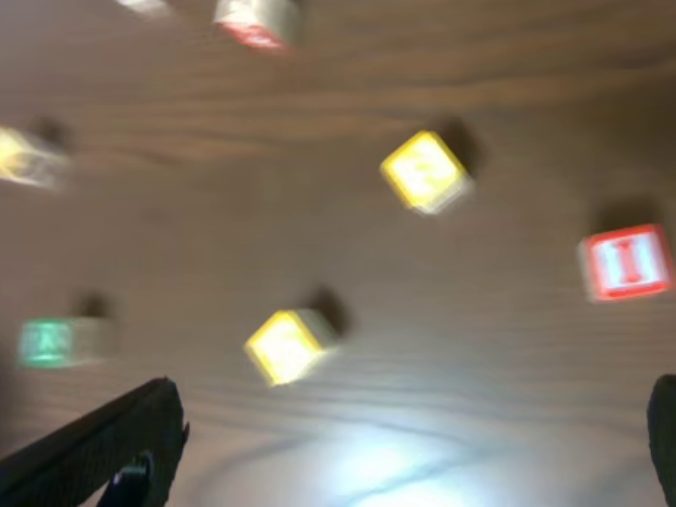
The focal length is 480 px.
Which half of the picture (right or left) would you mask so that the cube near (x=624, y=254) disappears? Right.
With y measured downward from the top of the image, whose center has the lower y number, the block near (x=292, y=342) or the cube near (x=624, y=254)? The cube.
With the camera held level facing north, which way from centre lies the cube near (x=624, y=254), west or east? East.
